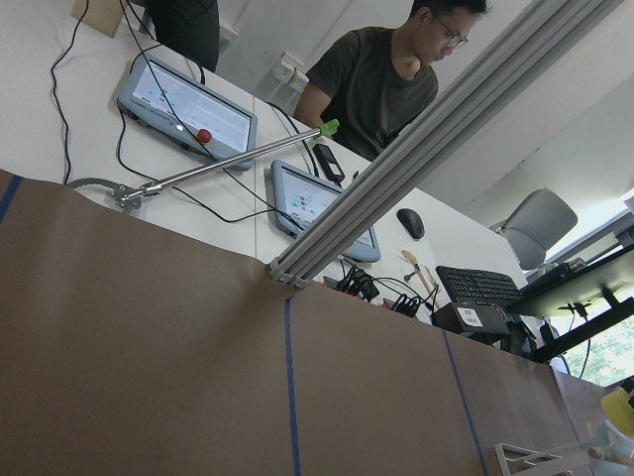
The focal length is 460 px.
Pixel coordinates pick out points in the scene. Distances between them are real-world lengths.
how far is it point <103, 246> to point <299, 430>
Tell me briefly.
I get 0.347 m.
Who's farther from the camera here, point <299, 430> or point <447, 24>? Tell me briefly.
Looks like point <447, 24>.
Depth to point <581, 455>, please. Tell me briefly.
Point <581, 455> sits about 0.711 m away.
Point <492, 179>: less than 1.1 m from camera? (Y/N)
N
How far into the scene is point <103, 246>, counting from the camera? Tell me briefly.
Approximately 0.584 m.
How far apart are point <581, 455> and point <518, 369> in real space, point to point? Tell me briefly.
Close to 0.364 m.
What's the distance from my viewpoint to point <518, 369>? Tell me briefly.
It's 1.069 m away.
